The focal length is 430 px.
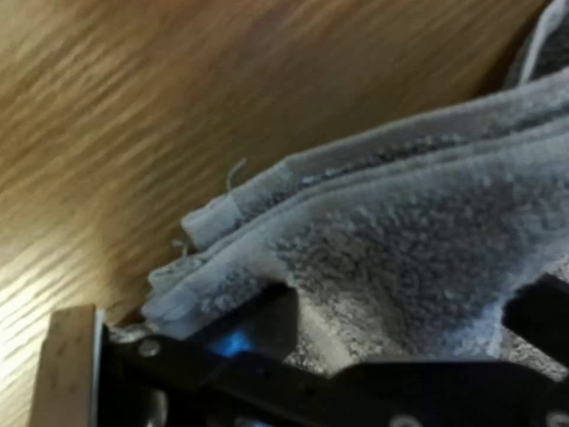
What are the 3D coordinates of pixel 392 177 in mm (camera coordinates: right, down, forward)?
(29, -10, 116)

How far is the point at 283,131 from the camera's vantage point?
0.119 meters

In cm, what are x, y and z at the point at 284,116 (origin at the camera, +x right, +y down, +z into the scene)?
(0.0, -2.6, 11.7)

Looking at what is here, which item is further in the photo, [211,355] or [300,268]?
[300,268]

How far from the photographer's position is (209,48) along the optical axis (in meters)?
0.108

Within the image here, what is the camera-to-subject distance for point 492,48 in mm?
117

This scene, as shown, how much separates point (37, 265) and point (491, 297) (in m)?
0.133

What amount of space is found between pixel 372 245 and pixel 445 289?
27 mm

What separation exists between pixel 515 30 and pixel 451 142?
35 mm

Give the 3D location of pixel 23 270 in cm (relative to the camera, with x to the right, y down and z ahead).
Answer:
(-7.4, 1.6, 12.8)

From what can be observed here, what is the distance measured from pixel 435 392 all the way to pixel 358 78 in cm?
7.9

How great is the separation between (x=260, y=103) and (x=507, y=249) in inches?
3.19

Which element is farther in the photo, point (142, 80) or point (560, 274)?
point (560, 274)

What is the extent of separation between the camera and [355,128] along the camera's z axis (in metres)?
0.121

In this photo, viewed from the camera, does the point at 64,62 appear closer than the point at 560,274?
Yes

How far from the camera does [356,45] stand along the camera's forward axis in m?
0.112

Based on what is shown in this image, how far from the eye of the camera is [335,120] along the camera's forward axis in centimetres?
12.0

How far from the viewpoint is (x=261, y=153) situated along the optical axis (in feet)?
0.398

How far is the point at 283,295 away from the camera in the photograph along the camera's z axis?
12.7cm

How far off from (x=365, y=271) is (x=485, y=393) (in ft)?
0.166

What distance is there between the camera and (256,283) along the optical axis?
13.1 centimetres
